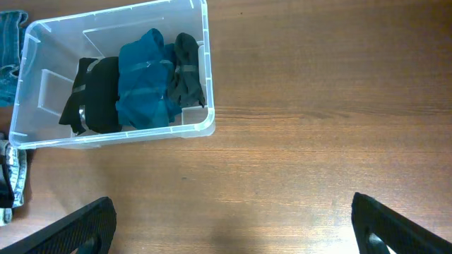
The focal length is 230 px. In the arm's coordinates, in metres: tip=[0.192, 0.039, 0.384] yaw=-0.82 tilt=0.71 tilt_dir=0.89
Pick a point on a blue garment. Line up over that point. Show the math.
Blue garment: at (148, 111)
Where the gripper would land: (246, 193)
Error right in the picture ≈ -0.200 m
Error up in the picture ≈ 0.165 m
Picture right, in the arm's axes = (cos(yaw), sin(yaw)) = (cos(-0.82), sin(-0.82)) = (0.682, -0.731)
Picture up, in the arm's axes = (-sin(yaw), cos(yaw)) = (0.731, 0.682)
Move = error right × picture right + error up × picture up = -0.200 × (0.682, -0.731) + 0.165 × (0.731, 0.682) = (-0.016, 0.259) m
Goal = tip + move = (0.192, 0.039) + (-0.016, 0.259) = (0.176, 0.298) m
Length of the move = √((-0.016)² + 0.259²) = 0.259 m
Lined up before the move (within 0.02 m)? 0.259 ≥ 0.02, so no
